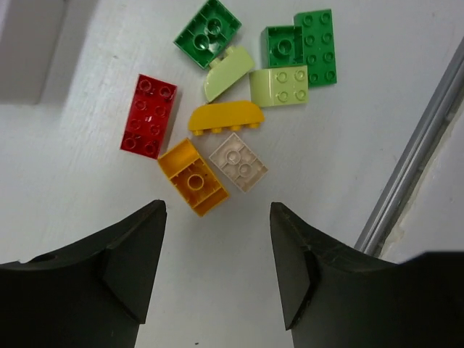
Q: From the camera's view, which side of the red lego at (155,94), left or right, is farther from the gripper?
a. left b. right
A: a
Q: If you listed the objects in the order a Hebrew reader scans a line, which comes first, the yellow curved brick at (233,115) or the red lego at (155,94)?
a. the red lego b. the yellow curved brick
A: b
